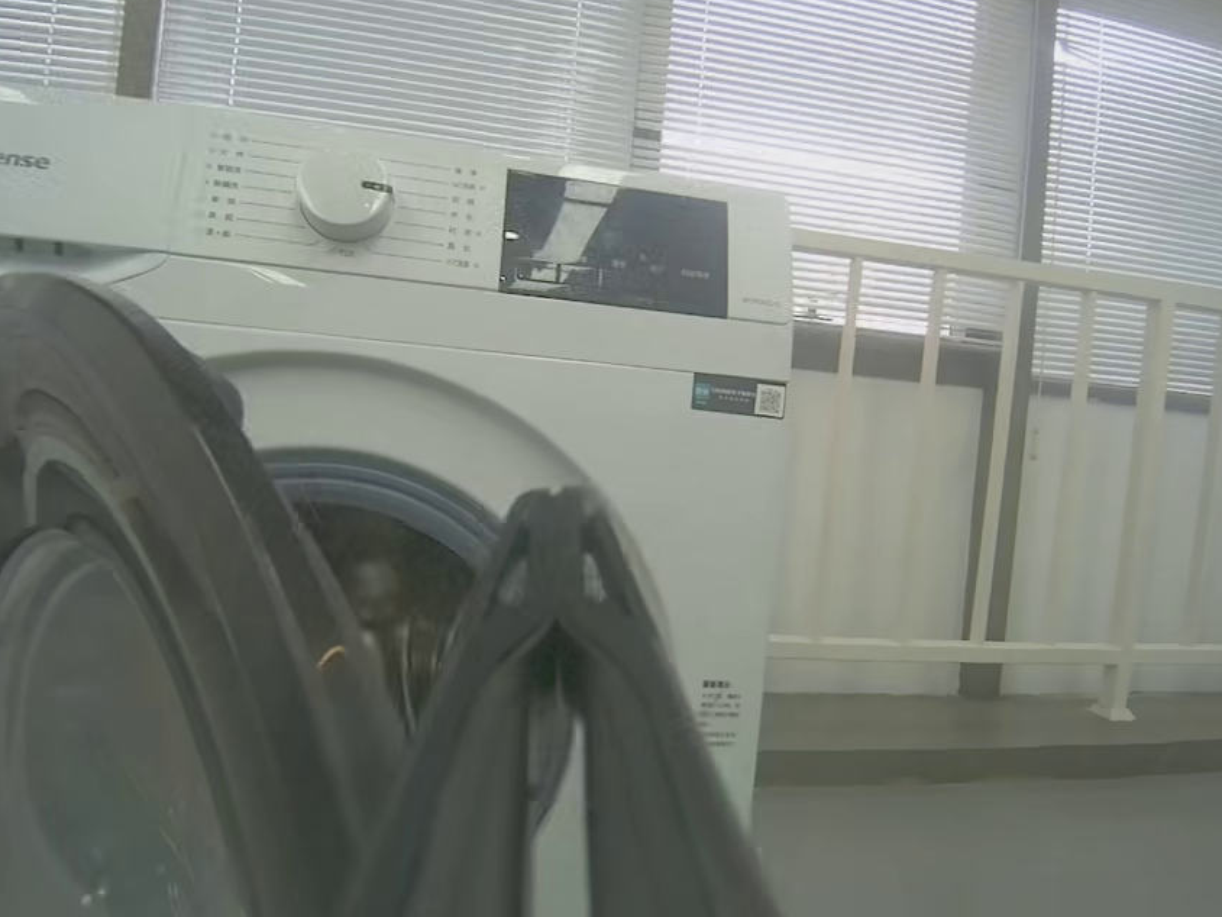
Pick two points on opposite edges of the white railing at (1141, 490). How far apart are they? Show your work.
Actual span ≈ 95.3 cm
Endpoints: (1109, 717), (1172, 284)
Span in pixels = sqrt((1172 - 1109)^2 + (717 - 284)^2) = 438 px
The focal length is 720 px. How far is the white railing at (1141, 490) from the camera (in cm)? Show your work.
Depth = focal length * actual span / span in pixels = 720 * 95.3 / 438 = 156.7 cm
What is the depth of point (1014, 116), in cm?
155.6
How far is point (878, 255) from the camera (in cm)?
144.4
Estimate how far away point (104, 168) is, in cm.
41.1
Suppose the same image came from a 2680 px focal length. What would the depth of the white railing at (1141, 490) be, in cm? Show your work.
Depth = focal length * actual span / span in pixels = 2680 * 95.3 / 438 = 583.1 cm
